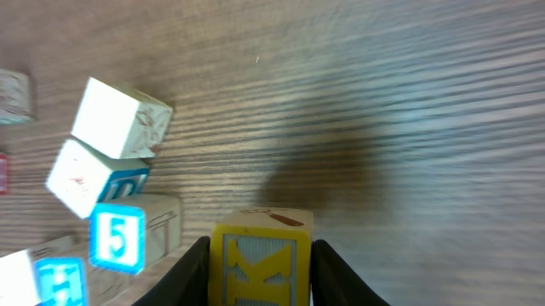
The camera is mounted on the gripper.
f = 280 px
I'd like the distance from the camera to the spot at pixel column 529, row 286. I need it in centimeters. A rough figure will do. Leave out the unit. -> 11
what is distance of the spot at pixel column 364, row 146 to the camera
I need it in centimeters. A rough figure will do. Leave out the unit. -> 13
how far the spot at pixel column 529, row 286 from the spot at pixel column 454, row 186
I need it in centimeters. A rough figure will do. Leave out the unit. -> 5
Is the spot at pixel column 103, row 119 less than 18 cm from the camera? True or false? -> True.
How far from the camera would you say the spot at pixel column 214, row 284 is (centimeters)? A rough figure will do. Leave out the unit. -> 7
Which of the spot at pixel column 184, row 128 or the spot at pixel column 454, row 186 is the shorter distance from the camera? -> spot at pixel column 454, row 186
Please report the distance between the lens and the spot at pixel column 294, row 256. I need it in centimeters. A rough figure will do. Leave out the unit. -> 8
